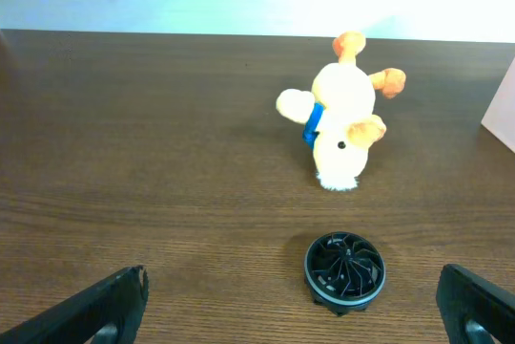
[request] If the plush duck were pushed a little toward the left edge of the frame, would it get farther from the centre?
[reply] no
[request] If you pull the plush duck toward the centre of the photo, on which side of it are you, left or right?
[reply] left
